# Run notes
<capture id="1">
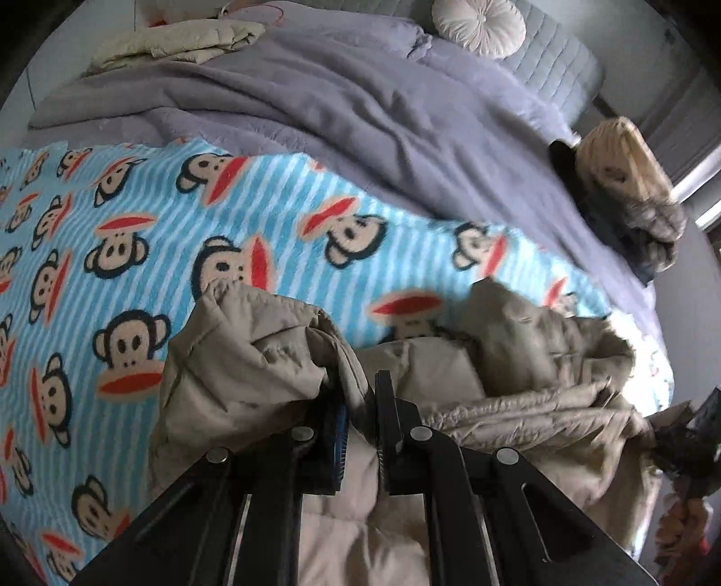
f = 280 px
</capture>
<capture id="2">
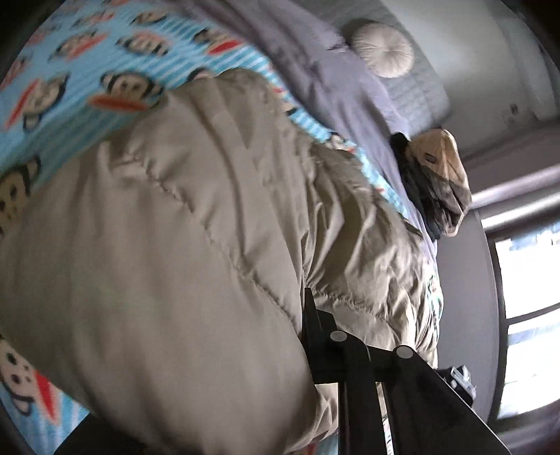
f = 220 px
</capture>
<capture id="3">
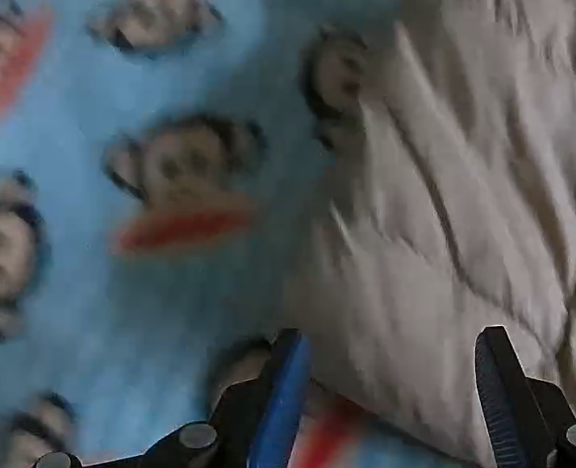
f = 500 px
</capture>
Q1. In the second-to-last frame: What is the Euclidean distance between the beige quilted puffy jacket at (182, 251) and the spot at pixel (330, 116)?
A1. 40.2 cm

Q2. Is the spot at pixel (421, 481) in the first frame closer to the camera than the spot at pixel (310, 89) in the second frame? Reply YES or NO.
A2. YES

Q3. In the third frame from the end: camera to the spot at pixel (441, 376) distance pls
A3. 18.3 cm

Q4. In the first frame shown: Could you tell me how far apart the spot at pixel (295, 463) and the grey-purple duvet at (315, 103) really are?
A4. 38.4 cm

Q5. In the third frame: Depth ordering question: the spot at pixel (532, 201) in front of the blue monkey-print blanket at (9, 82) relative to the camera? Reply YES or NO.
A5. YES

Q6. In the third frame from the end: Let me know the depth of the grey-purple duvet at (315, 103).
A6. 28.9 cm

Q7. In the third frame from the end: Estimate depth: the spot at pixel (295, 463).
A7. 6.6 cm

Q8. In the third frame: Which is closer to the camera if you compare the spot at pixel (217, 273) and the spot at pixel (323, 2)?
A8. the spot at pixel (217, 273)

